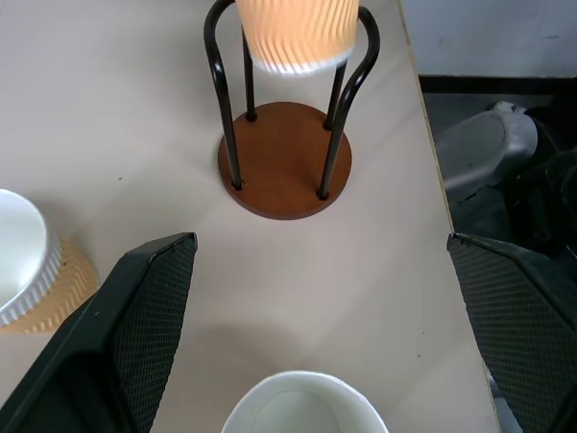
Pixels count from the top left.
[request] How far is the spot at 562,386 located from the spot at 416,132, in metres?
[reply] 0.282 metres.
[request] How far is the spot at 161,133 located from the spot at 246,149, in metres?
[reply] 0.073 metres.
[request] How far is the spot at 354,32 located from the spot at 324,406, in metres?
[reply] 0.218 metres.
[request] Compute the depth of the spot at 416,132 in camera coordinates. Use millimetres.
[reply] 320 millimetres.
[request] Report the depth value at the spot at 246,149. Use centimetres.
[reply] 30.4 centimetres.
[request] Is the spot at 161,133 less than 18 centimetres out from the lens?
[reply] Nope.
